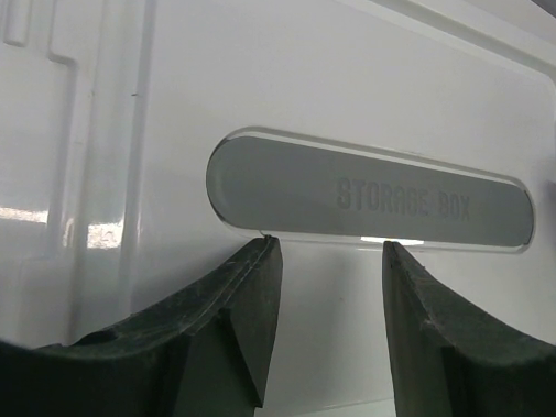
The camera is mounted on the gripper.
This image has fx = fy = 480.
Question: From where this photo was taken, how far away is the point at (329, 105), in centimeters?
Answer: Approx. 17.9 centimeters.

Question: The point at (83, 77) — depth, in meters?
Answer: Approx. 0.139 meters.

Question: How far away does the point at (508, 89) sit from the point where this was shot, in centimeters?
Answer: Approx. 23.0 centimeters.

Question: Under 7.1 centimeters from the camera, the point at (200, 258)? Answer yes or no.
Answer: No.

